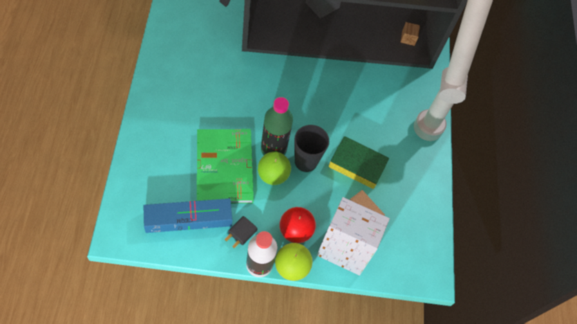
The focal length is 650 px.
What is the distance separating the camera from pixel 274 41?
62.37 inches

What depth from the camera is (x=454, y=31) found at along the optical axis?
85.83 inches

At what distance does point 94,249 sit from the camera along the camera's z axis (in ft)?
4.321

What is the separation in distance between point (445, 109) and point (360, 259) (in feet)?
1.290

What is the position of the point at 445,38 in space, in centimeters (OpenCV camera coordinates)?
(36.6, -28.7, 150.2)

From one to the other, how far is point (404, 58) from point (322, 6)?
239 mm

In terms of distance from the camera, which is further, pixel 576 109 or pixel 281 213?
pixel 281 213

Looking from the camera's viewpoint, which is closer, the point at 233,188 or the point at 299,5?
the point at 233,188

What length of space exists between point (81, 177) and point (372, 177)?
118.3 cm

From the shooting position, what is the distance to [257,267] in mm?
1267

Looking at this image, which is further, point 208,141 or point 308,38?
point 308,38

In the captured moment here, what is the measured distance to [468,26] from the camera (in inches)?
46.27

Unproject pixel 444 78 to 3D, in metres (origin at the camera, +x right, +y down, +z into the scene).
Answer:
(0.326, -0.175, 1.353)

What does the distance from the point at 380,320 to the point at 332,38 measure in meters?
0.962

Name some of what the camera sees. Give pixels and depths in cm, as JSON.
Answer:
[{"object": "sponge", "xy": [359, 162], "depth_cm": 143.3}, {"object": "block", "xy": [410, 33], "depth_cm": 159.2}, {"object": "book", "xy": [225, 165], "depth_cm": 141.4}, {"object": "box", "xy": [353, 236], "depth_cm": 120.4}]

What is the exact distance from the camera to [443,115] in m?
1.436

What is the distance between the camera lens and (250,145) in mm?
1442

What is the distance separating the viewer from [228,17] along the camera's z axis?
1619mm
